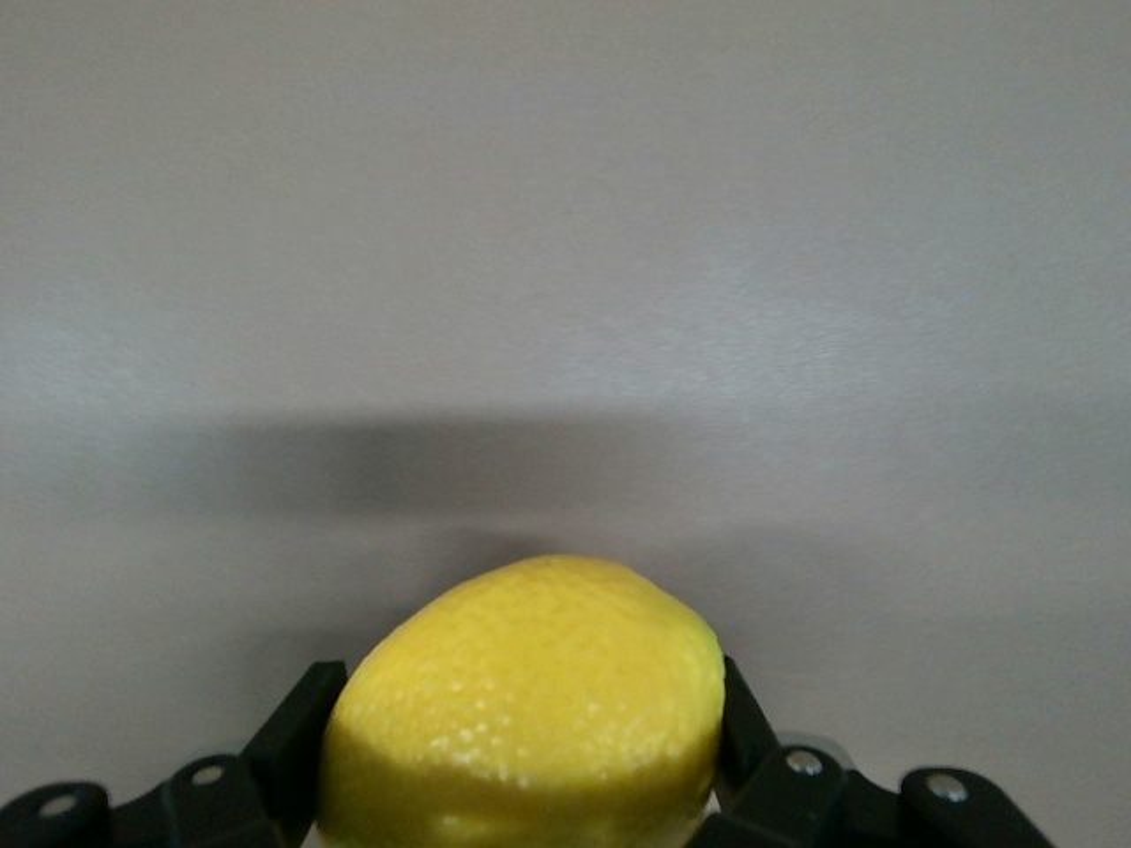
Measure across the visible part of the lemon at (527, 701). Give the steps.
True size ≈ 7.2 cm
Edges: (338, 701), (721, 701)
Apparent size = 721 - 338 = 383 px
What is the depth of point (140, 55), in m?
0.20
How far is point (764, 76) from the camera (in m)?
0.19
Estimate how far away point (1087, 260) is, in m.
0.18
